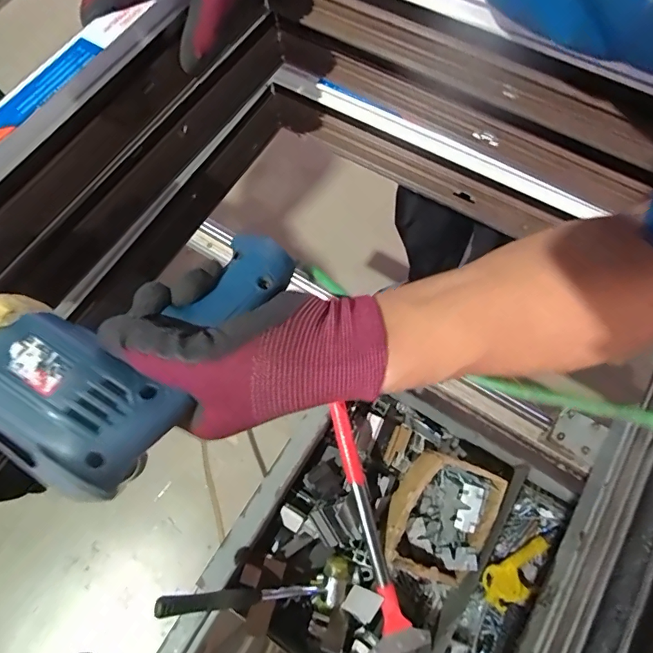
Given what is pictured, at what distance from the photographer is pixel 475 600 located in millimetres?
688

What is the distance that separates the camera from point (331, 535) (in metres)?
0.69

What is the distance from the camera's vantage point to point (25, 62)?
2087 millimetres

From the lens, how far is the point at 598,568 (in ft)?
1.35

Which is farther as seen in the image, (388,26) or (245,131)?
(245,131)

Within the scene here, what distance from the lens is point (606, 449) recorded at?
0.52 metres

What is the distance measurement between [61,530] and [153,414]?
50.22 inches

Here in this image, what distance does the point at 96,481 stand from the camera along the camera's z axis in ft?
0.74

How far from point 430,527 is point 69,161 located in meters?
0.67

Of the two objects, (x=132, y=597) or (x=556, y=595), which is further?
(x=132, y=597)

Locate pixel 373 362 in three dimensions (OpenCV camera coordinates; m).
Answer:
(0.026, 0.020, 0.242)

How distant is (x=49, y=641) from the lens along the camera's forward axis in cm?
112.1

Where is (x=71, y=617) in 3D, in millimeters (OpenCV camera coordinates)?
(-657, 752, 1139)

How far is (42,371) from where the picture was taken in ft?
0.75

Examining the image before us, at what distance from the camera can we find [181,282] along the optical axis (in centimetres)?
25.8

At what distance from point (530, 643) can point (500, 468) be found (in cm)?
30.9

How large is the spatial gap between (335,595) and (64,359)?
57.9cm

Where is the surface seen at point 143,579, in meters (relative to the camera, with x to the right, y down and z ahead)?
(-0.489, 0.679, 1.182)

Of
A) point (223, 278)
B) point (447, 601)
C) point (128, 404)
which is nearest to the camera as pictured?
point (128, 404)

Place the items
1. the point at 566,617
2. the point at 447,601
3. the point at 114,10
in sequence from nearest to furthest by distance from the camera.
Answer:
the point at 114,10 < the point at 566,617 < the point at 447,601

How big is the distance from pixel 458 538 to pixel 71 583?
41.82 inches

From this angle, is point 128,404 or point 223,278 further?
point 223,278

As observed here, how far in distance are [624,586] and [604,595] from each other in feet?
0.06
